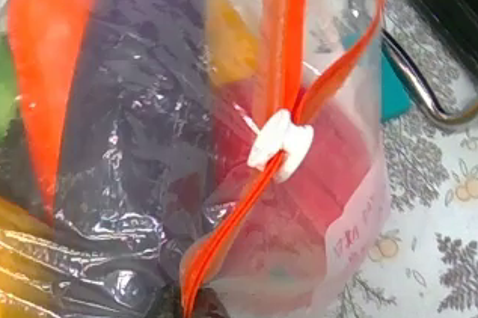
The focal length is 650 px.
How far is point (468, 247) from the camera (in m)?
0.340
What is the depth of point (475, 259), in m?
0.339
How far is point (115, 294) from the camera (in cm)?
15.7
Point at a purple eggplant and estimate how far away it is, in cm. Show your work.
Position in the image: (134, 168)
Opposite edges: (70, 94), (209, 107)
Span in the image = sqrt((209 - 70)^2 + (107 - 94)^2) = 140 px
Physical span: about 3.8 cm
Distance from the camera = focal length * physical span / span in the image = 650 * 3.8 / 140 = 17.6 cm
